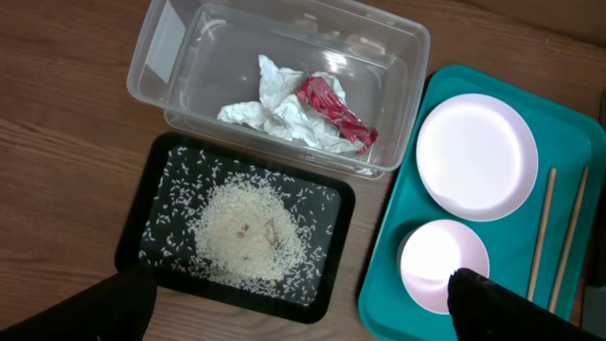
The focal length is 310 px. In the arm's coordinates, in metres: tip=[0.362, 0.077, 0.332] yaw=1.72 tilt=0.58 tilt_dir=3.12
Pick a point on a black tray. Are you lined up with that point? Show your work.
Black tray: pixel (173, 279)
Going straight down, the gripper lands at: (276, 222)
Offset right in the picture ≈ -0.134 m
Offset up in the picture ≈ -0.076 m
Picture right, in the arm's axes = (cos(yaw), sin(yaw)) = (cos(1.72), sin(1.72)) = (-0.149, 0.989)
Picture up, in the arm's axes = (-sin(yaw), cos(yaw)) = (-0.989, -0.149)
Move = offset right × picture right + offset up × picture up = -0.134 × (-0.149, 0.989) + (-0.076) × (-0.989, -0.149) = (0.095, -0.121) m
New position = tip + move = (0.362, 0.077) + (0.095, -0.121) = (0.457, -0.044) m
Distance to move = √(0.095² + (-0.121)²) = 0.154 m
Lined up (within 0.02 m)? 0.154 ≥ 0.02, so no
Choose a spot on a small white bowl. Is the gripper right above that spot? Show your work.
Small white bowl: pixel (442, 247)
Going straight down, the gripper lands at: (276, 222)
Offset right in the picture ≈ 0.241 m
Offset up in the picture ≈ -0.036 m
Picture right, in the arm's axes = (cos(yaw), sin(yaw)) = (cos(1.72), sin(1.72)) = (-0.149, 0.989)
Picture up, in the arm's axes = (-sin(yaw), cos(yaw)) = (-0.989, -0.149)
Move = offset right × picture right + offset up × picture up = 0.241 × (-0.149, 0.989) + (-0.036) × (-0.989, -0.149) = (0.000, 0.244) m
New position = tip + move = (0.362, 0.077) + (0.000, 0.244) = (0.362, 0.321) m
Distance to move = √(0.000² + 0.244²) = 0.244 m
Lined up (within 0.02 m)? 0.244 ≥ 0.02, so no
